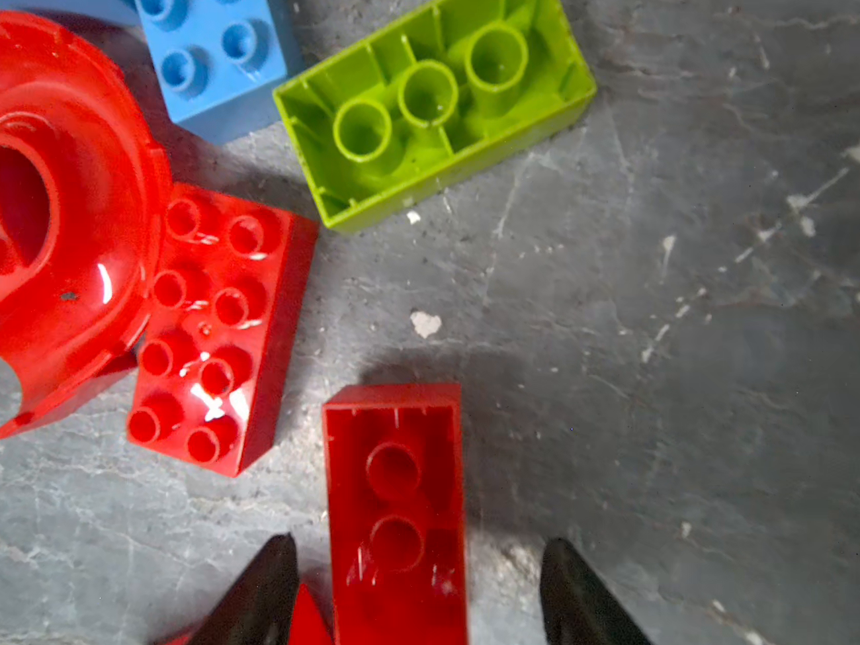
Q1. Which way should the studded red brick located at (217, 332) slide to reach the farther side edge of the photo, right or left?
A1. Right.

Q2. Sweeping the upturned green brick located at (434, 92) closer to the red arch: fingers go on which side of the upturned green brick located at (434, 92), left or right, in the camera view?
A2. Right.

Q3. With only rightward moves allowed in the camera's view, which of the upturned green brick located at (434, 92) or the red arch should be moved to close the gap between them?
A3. The red arch.

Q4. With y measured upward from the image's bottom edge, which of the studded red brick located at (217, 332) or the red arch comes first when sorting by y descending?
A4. The red arch.

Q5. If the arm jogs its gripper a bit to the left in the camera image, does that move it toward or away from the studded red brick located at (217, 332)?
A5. Toward.

